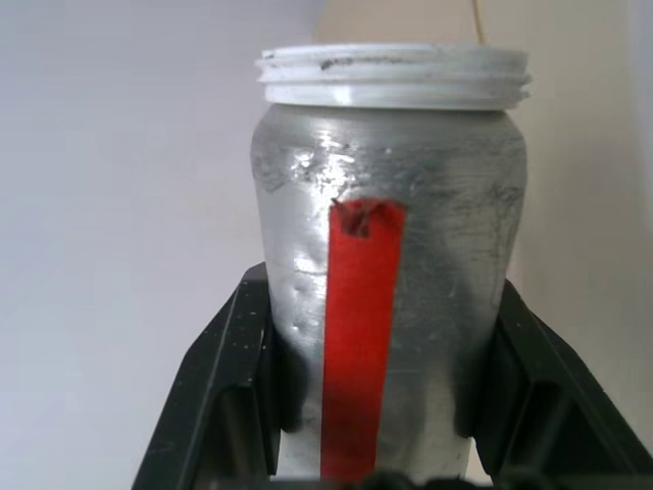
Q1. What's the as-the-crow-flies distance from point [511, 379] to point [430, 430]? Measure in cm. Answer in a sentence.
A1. I'd say 1.6 cm.

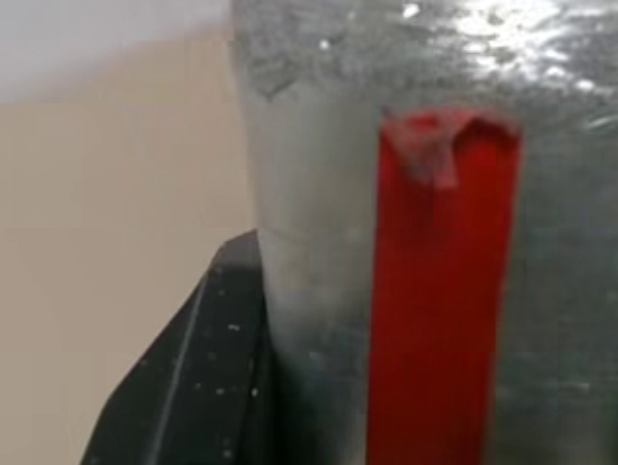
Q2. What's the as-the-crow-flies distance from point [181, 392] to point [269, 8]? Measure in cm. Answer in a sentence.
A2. I'd say 3.3 cm.

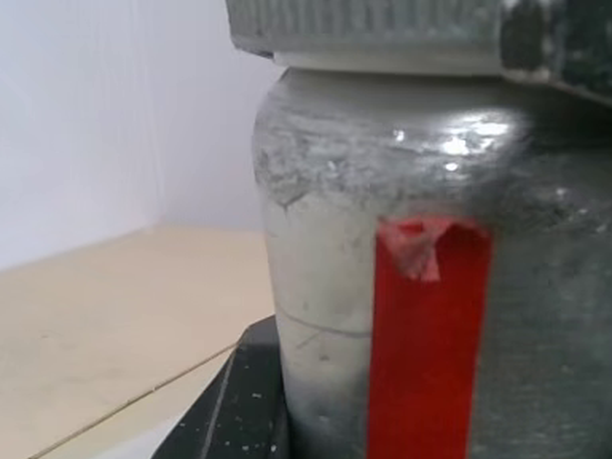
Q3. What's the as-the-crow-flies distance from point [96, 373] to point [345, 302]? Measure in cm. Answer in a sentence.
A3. I'd say 40.8 cm.

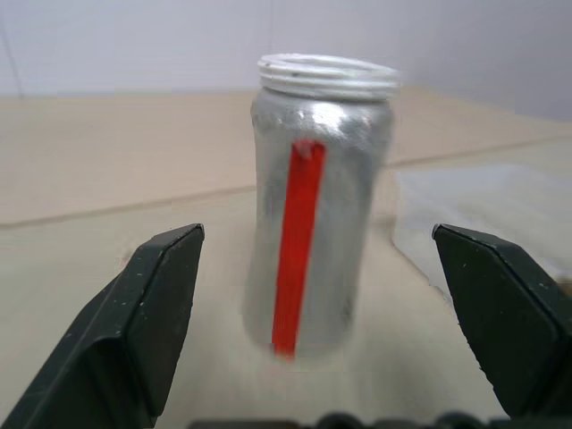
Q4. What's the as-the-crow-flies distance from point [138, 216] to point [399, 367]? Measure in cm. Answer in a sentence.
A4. I'd say 18.0 cm.

